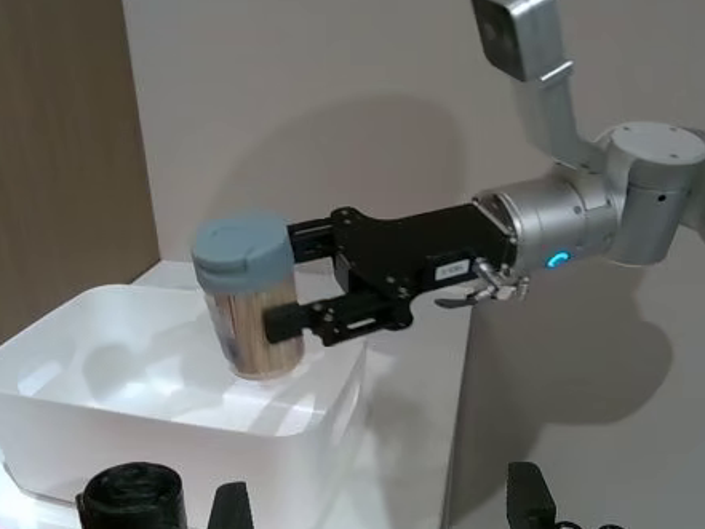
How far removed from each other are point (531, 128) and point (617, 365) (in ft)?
2.175

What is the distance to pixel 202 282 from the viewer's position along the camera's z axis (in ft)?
1.018

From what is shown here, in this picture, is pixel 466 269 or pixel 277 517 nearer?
pixel 466 269

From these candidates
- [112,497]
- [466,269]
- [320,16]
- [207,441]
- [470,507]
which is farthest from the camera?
[470,507]

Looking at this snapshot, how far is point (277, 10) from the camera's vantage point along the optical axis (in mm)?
791

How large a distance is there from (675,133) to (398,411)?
0.387 meters

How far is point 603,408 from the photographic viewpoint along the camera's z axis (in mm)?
945

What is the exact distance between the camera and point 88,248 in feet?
2.672

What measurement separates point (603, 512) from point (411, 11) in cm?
83.3

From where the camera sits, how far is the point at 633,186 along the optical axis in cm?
37.9

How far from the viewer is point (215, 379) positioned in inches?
25.54

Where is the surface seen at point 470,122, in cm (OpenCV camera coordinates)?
(14.9, -17.8, 79.9)

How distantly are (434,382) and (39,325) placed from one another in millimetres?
413

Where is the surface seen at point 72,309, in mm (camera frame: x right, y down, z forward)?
(-271, 44, 607)

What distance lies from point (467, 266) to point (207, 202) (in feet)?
2.082

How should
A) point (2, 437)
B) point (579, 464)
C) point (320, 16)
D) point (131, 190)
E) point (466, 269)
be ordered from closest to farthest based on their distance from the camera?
point (466, 269), point (2, 437), point (320, 16), point (131, 190), point (579, 464)

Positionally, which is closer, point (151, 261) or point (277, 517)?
point (277, 517)

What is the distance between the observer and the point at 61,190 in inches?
29.73

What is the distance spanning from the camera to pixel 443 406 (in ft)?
2.209

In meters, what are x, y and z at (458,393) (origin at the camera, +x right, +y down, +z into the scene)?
(0.117, 0.144, 0.694)

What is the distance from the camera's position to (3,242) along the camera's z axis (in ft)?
2.208

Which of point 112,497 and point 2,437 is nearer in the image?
point 112,497

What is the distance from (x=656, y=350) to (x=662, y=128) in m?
0.584
